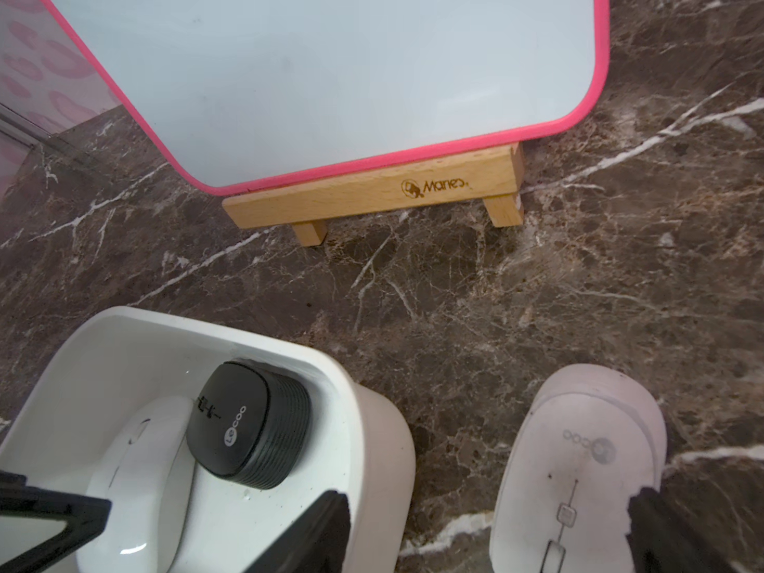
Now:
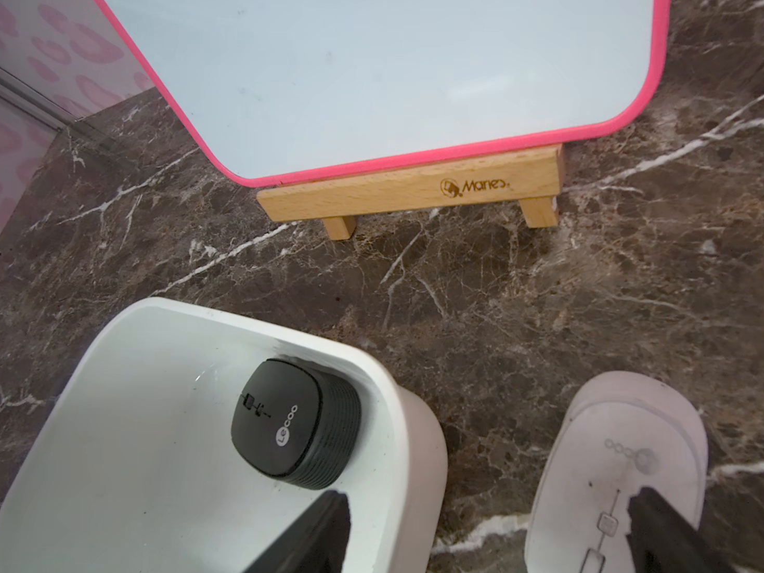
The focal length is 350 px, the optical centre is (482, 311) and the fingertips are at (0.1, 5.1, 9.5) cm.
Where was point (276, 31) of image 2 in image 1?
[232, 39]
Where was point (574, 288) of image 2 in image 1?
[539, 285]
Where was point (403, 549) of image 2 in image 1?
[360, 551]
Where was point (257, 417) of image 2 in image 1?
[209, 419]
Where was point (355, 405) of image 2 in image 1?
[305, 404]
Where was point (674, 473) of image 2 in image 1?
[630, 461]
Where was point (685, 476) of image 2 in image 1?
[641, 464]
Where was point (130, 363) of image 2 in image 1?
[91, 374]
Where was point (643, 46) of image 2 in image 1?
[586, 45]
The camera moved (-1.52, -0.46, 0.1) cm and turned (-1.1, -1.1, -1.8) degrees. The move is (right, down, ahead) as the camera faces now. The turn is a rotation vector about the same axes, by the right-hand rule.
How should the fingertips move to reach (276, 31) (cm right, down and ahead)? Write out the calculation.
Same point in image 1: (232, 39)
Lens distortion: small
With the camera's turn undone = (232, 39) rotated by (1.1, 1.1, 1.8) degrees = (247, 24)
Parallax in x = 247 - 276 = -29 px
Pixels from centre = 247 - 482 = -235 px
Depth = (focal length · move right - pixels from centre · move ahead) / parallax = (350 · (-1.52) - (-235) · 0.1) / (-29) = (-532 - (-23.5)) / (-29) = -508.5 / (-29) = 17.5 cm
Right of the camera ≈ -10.3 cm
Down from the camera ≈ -13.1 cm
Offset = (right, down, depth) - fingertips = (-10.3, -13.1, 17.5) - (0.1, 5.1, 9.5) = (-10.4, -18.2, 8.0) cm
Would the fingertips close on that exact spot? no
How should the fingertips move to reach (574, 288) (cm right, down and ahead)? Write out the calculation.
Same point in image 1: (539, 285)
Lens distortion: small
With the camera's turn undone = (539, 285) rotated by (1.1, 1.1, 1.8) degrees = (547, 280)
Parallax in x = 547 - 574 = -27 px
Pixels from centre = 547 - 482 = 65 px
Depth = (focal length · move right - pixels from centre · move ahead) / parallax = (350 · (-1.52) - 65 · 0.1) / (-27) = (-532 - 6.5) / (-27) = -538.5 / (-27) = 19.9 cm
Right of the camera = (x - centre x) · depth / focal length = (574 - 482) · 19.9 / 350 = 5.2 cm
Down from the camera = (y - centre y) · depth / focal length = (288 - 311) · 19.9 / 350 = -1.3 cm
Offset = (right, down, depth) - fingertips = (5.2, -1.3, 19.9) - (0.1, 5.1, 9.5) = (5.1, -6.4, 10.4) cm
Would the fingertips close on that exact spot? no
